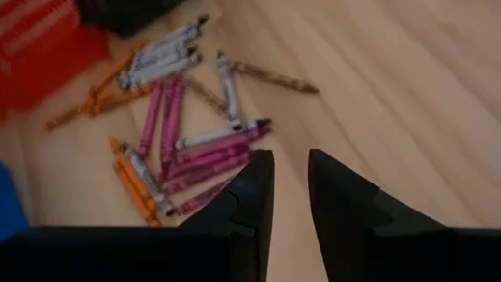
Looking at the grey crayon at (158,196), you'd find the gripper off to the right in this shot.
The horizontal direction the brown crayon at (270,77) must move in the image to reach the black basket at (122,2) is left.
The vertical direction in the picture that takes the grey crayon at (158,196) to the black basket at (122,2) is up.
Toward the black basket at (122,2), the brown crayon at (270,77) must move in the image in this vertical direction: up.
